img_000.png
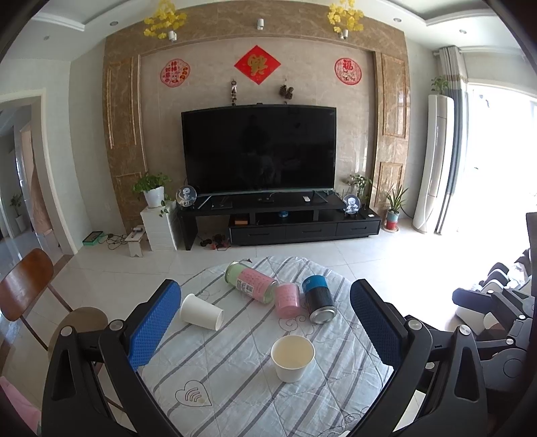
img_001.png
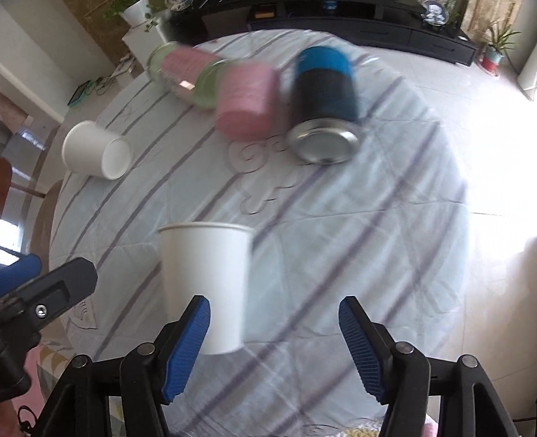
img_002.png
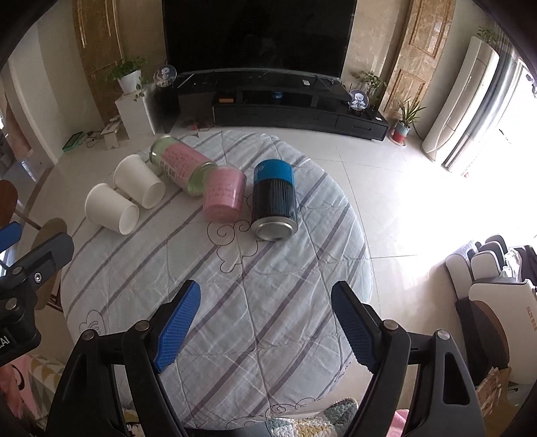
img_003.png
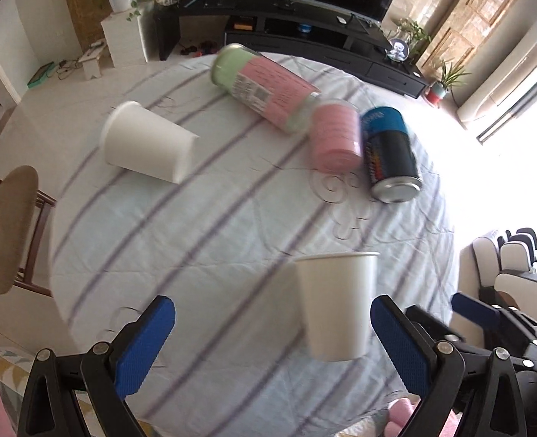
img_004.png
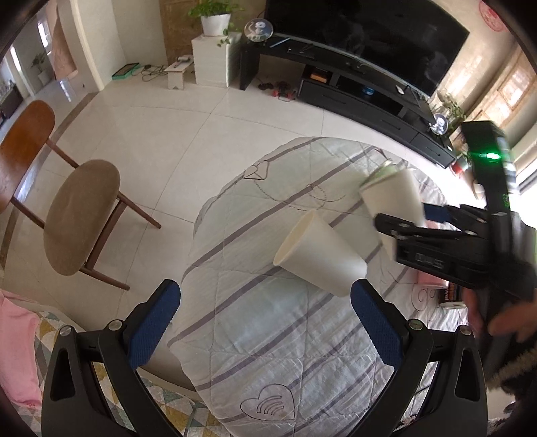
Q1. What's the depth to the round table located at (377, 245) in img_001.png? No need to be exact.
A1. 0.2 metres.

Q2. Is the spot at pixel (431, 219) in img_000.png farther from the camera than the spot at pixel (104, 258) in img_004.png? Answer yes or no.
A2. Yes.

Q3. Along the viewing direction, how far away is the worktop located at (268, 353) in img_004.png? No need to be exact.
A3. 0.2 metres.

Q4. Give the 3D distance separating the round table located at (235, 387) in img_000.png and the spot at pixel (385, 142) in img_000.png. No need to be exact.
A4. 2.4 metres.

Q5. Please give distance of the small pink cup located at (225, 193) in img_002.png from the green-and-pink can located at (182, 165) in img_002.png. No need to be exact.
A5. 0.1 metres.

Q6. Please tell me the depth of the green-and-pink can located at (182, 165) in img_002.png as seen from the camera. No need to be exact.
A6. 0.3 metres.

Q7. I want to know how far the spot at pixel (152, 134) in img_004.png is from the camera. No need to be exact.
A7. 1.2 metres.

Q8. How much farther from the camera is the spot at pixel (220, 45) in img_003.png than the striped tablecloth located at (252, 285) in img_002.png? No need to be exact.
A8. 1.1 metres.

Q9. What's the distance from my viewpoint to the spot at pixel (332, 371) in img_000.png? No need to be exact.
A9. 0.3 metres.

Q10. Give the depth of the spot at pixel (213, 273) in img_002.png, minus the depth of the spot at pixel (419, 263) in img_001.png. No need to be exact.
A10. 0.1 metres.

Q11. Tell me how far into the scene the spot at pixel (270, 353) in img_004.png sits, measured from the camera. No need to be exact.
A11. 0.2 metres.

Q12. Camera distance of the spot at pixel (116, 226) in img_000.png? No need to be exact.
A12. 2.2 metres.

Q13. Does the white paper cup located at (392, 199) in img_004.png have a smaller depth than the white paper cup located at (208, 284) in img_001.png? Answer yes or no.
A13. No.

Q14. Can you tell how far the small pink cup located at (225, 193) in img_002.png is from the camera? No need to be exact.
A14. 0.3 metres.

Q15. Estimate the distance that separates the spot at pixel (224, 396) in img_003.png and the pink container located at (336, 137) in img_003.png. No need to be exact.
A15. 0.3 metres.

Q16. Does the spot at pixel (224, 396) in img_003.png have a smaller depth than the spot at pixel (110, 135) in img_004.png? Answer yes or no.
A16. Yes.

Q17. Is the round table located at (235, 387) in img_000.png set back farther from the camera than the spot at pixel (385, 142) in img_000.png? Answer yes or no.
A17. No.

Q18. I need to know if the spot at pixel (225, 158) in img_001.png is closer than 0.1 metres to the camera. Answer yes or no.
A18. No.

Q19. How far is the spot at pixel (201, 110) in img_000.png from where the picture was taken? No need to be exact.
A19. 1.6 metres.

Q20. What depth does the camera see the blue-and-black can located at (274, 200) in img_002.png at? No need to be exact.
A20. 0.3 metres.

